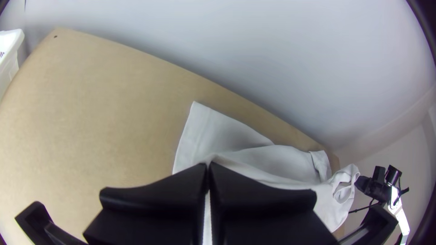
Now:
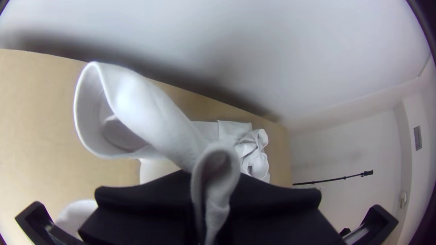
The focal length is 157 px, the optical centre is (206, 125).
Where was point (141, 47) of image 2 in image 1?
[241, 80]
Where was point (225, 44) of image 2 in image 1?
[308, 83]
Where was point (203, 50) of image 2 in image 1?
[291, 88]
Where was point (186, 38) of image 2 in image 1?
[281, 76]
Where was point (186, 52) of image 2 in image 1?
[277, 89]
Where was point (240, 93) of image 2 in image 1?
[305, 128]
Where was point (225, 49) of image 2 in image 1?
[306, 88]
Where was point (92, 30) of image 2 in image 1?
[198, 55]
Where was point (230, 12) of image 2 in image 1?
[317, 57]
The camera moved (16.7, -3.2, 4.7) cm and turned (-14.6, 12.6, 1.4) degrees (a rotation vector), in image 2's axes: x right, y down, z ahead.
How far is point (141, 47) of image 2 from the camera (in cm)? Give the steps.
Match in image 1: (241, 80)
Lens distortion: too large to triangulate
Depth by eye ≈ 33.6 cm
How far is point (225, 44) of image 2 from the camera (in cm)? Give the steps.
Match in image 1: (308, 83)
Lens distortion: too large to triangulate
Depth by eye ≈ 35.3 cm
